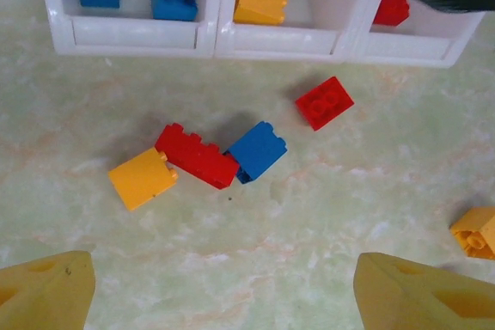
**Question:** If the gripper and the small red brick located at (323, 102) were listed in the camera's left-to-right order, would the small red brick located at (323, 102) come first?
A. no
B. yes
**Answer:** A. no

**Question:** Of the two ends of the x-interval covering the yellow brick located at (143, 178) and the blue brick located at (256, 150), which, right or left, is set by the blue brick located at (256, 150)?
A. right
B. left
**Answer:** A. right

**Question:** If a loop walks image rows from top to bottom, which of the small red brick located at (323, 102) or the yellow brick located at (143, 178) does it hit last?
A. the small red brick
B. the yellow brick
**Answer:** B. the yellow brick

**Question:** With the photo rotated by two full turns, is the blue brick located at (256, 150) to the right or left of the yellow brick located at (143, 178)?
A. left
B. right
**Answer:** B. right

